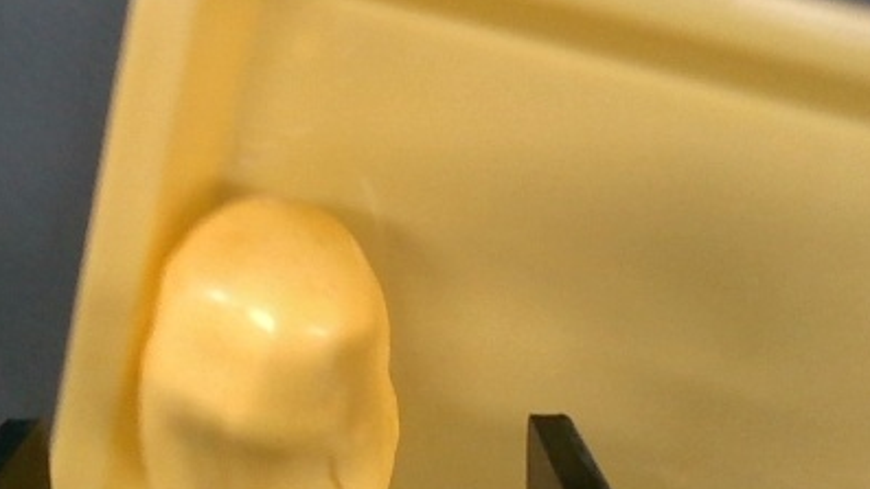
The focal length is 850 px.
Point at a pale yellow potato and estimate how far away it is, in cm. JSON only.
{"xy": [268, 419], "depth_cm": 18.4}
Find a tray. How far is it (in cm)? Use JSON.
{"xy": [689, 277], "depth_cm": 22.0}
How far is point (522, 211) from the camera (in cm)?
21.9
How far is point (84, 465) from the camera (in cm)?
21.4
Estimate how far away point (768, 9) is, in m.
0.186
